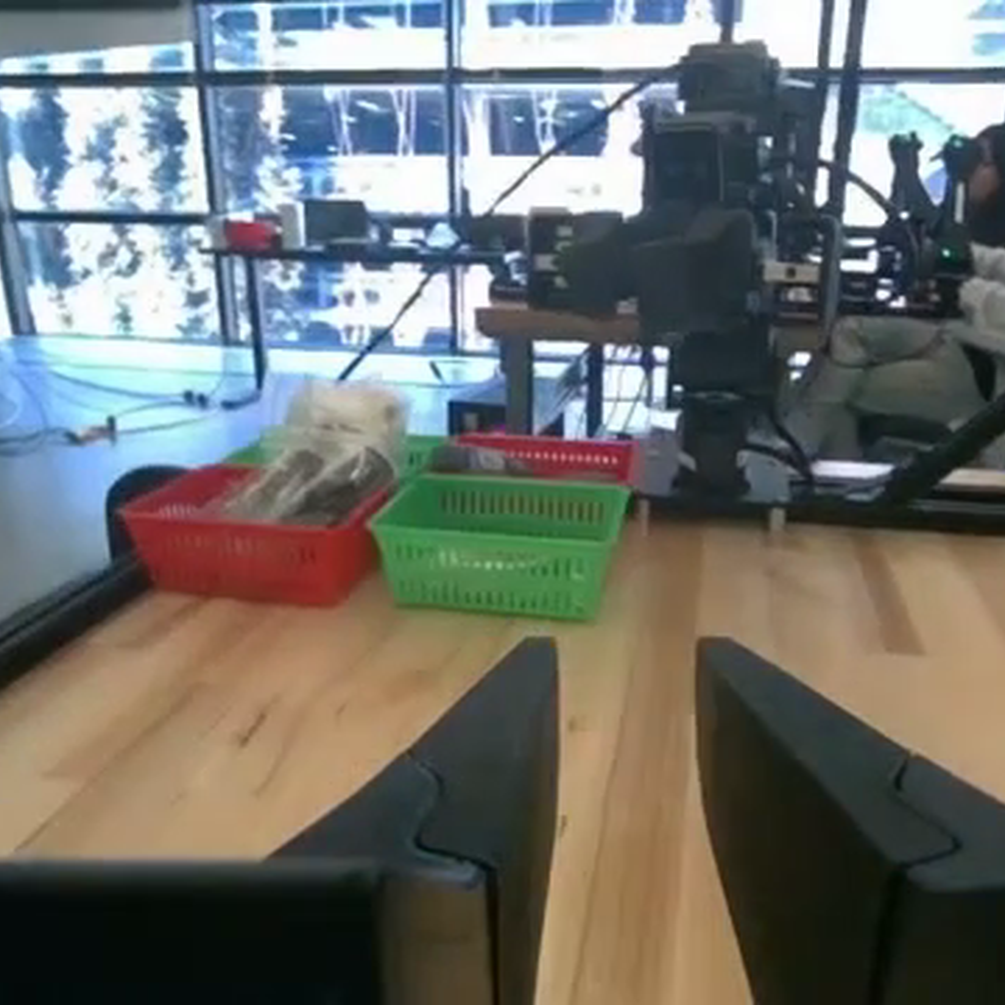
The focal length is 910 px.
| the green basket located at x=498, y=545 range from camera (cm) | 53.9 |
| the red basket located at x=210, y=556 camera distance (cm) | 57.0 |
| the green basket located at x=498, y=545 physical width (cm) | 14.2 |
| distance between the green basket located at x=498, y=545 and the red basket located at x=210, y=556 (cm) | 18.6 |
